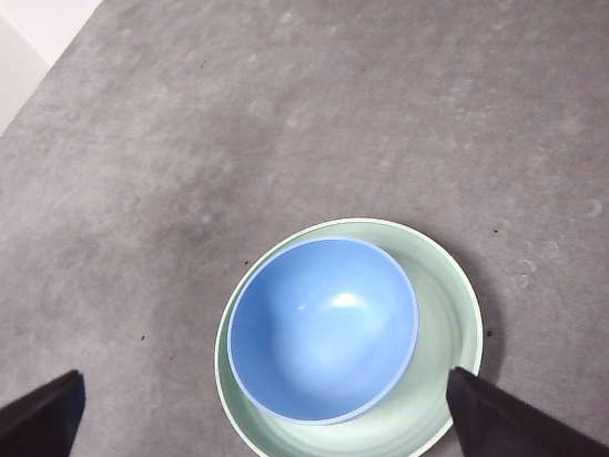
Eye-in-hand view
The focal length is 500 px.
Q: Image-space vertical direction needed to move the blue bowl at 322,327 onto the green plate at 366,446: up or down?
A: down
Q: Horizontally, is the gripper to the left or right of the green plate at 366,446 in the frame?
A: left
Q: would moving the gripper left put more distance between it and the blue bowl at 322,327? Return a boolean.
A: true
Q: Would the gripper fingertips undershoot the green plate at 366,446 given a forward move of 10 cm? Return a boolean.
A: true
